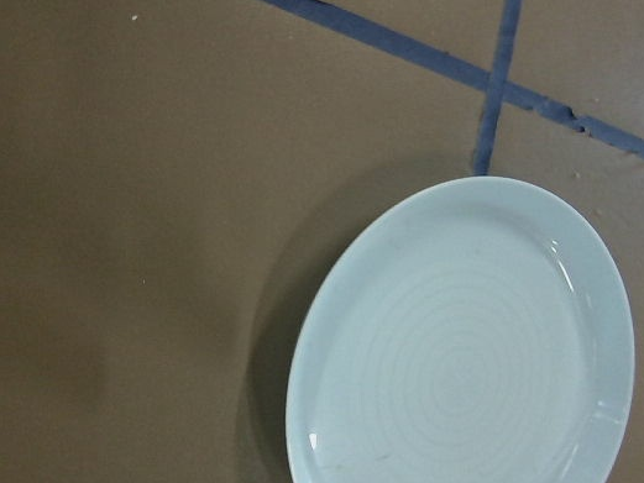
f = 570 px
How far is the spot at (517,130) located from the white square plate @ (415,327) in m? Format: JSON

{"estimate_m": null}

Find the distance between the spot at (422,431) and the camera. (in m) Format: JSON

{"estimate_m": 0.258}

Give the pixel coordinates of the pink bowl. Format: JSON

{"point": null}

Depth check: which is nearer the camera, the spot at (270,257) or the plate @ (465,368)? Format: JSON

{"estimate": "spot at (270,257)"}

